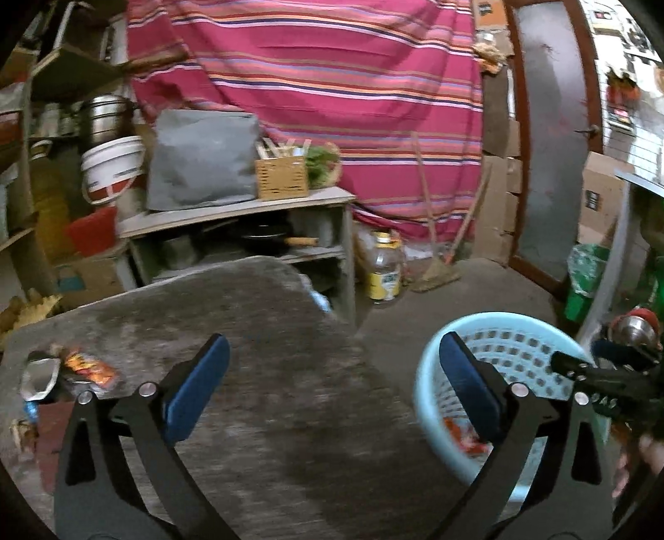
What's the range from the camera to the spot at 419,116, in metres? 1.094 metres or so.
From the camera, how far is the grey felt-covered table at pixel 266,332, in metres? The camera is 0.298 metres from the grey felt-covered table at pixel 266,332.
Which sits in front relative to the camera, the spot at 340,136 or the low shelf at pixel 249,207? Looks like the low shelf at pixel 249,207.
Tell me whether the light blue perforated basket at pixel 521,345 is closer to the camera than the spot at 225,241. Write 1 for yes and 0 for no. 1
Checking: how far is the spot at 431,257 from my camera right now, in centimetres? The spot at 431,257 sits about 136.9 centimetres away.
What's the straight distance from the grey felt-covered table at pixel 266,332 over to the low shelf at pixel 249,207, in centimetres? About 50.2 centimetres, straight-line.
